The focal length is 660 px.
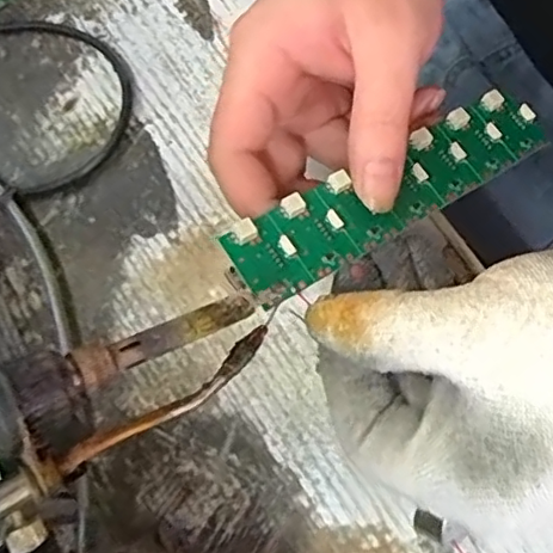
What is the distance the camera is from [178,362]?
0.963 ft

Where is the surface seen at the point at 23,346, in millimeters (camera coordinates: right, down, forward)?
(-106, 28, 311)

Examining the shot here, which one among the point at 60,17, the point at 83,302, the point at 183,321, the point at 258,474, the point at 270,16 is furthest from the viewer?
the point at 60,17

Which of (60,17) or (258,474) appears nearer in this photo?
(258,474)

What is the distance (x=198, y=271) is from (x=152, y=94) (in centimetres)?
9.2

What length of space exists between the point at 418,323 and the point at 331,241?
5.6cm

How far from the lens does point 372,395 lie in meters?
0.21

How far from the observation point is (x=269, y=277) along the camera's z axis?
225mm

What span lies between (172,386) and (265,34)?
0.492 ft

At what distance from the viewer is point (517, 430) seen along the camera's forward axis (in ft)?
0.59

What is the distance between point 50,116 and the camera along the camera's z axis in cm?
33.3

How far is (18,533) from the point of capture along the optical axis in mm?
171

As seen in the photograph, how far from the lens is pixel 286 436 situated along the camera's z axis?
0.28 metres

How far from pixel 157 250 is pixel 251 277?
9.5 cm

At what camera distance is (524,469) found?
0.18 meters

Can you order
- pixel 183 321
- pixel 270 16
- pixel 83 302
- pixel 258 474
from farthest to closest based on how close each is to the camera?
pixel 83 302 → pixel 258 474 → pixel 270 16 → pixel 183 321

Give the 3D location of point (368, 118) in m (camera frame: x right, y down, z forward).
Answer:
(0.032, -0.055, 0.224)

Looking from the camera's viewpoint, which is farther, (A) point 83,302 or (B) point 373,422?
(A) point 83,302

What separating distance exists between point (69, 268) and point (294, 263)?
0.423ft

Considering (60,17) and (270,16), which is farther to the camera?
(60,17)

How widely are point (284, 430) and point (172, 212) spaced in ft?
0.36

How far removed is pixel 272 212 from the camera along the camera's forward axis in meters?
0.23

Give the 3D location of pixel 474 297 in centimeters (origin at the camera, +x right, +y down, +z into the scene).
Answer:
(5.7, 0.6, 18.6)
